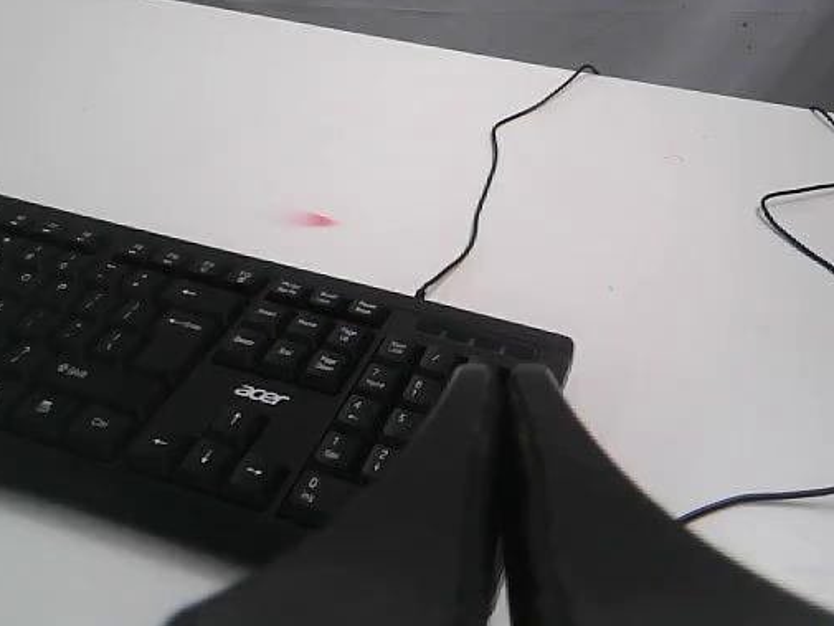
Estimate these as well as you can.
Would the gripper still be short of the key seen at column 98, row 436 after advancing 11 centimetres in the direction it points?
yep
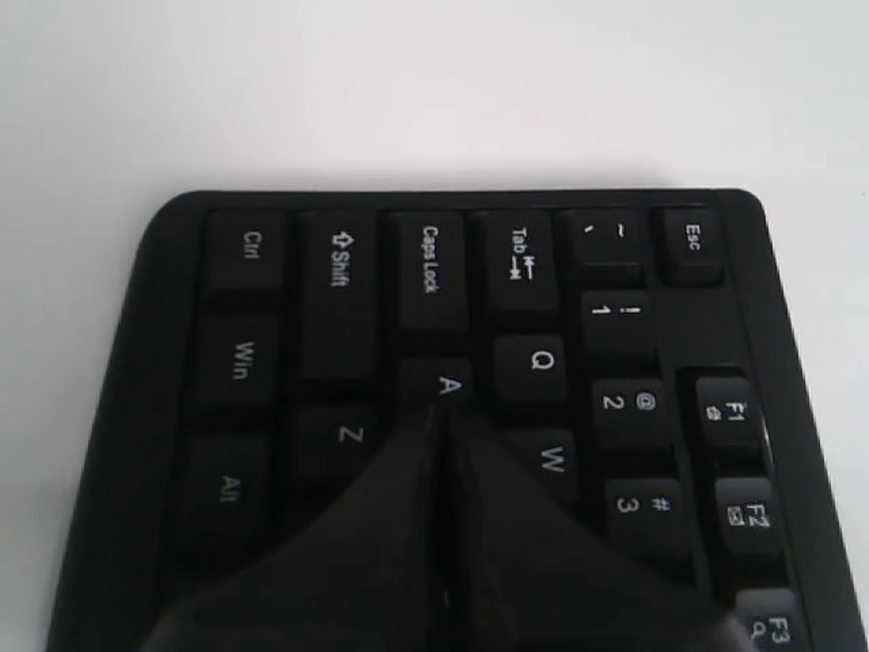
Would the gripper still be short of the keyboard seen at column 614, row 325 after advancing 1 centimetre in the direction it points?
yep
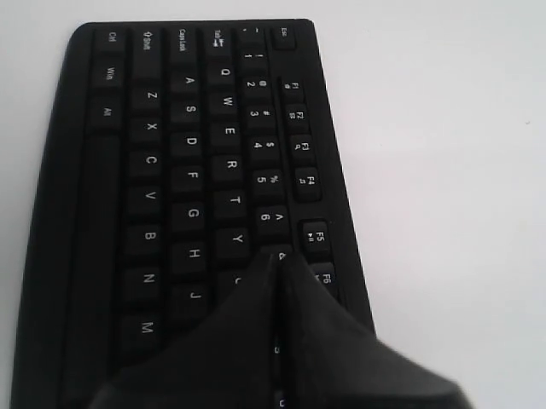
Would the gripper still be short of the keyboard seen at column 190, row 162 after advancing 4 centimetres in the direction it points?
yep
